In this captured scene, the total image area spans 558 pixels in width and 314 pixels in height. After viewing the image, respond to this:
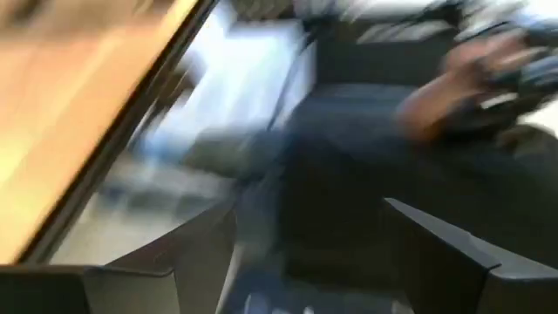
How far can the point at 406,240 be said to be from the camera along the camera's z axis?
87 millimetres

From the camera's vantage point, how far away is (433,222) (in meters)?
0.08

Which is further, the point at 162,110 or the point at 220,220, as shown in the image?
the point at 162,110

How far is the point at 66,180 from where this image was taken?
0.946ft

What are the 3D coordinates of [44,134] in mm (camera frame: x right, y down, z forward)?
(-225, -24, 266)

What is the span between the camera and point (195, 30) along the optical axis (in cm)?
42.3

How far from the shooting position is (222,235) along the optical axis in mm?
87

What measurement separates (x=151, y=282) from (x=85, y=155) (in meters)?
0.32

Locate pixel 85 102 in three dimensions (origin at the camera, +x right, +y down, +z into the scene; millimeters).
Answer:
(-207, -60, 296)

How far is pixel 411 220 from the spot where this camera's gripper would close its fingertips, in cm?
3.9

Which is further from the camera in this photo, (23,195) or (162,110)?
(162,110)

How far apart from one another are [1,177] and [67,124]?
0.231 feet

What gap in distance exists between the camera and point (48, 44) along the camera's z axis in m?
0.26

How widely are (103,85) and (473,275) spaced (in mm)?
363

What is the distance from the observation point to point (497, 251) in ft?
0.21

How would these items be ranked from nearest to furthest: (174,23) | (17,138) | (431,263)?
(431,263)
(17,138)
(174,23)

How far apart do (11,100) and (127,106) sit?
109 millimetres

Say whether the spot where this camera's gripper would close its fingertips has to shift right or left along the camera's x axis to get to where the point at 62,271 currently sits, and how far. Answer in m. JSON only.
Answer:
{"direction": "left", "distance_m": 0.038}

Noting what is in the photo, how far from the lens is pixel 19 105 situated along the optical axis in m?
0.25

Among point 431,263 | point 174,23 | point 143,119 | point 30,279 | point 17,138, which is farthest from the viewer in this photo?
point 174,23

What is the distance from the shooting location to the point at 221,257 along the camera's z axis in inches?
3.42

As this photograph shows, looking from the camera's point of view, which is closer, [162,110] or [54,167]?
[54,167]

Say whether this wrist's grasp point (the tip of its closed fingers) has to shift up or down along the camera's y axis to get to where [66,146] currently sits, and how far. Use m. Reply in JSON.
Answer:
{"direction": "up", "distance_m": 0.032}

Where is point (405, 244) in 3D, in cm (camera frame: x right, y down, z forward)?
(3.9, 2.6, 8.7)

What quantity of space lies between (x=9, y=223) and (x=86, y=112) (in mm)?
123

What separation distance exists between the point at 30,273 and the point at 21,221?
0.30 m

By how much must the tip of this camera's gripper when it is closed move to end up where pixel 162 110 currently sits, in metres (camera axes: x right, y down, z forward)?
(-0.164, -0.083, 0.255)
